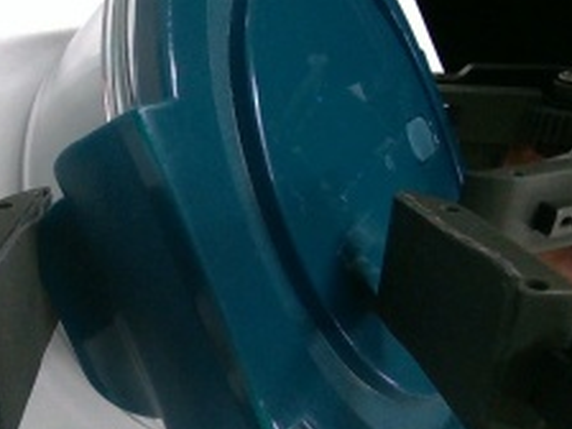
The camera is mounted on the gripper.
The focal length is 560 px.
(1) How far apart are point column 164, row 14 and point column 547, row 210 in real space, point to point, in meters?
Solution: The distance of point column 164, row 14 from point column 547, row 210 is about 0.116 meters.
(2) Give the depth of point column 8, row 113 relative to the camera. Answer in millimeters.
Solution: In this image, the depth of point column 8, row 113 is roughly 130 millimeters.
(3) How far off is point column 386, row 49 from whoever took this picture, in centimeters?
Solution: The distance between the lens and point column 386, row 49 is 15.5 centimeters.
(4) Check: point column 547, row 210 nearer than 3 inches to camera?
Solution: No.
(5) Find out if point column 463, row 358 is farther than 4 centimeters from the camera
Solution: Yes.
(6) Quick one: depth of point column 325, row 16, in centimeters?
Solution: Point column 325, row 16 lies at roughly 11.9 centimeters from the camera.
